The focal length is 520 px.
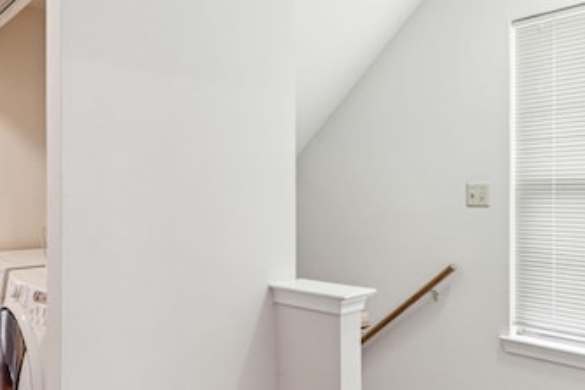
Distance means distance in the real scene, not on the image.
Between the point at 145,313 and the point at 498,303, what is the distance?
5.91 ft

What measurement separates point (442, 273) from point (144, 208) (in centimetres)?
178

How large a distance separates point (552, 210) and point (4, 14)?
2.52 metres

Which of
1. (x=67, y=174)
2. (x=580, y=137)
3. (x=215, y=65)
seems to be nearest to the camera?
(x=67, y=174)

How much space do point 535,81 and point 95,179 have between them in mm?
2099

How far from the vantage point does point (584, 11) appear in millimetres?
2482

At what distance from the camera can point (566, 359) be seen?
2488 mm

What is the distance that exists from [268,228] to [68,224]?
82 cm

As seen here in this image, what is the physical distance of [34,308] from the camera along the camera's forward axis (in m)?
1.67

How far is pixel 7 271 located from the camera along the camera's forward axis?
6.49ft

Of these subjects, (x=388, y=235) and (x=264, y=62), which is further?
(x=388, y=235)

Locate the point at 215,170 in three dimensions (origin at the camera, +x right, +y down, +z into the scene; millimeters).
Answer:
(-279, -85, 1786)

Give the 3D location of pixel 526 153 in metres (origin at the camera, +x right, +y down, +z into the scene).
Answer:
(1.06, -0.20, 2.65)

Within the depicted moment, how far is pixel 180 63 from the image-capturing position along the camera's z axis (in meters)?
1.66

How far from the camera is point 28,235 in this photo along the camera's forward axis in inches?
110

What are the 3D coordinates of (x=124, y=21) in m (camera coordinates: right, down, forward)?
(-0.51, -0.52, 1.49)

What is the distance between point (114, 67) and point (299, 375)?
1.26 meters

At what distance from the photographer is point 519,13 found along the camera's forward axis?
2604 mm

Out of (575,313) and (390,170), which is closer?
(575,313)

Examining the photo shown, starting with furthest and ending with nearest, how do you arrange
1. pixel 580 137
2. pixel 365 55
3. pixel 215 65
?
pixel 365 55 > pixel 580 137 > pixel 215 65

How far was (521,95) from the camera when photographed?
8.71 feet

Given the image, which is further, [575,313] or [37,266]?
[575,313]

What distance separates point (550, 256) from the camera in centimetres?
260
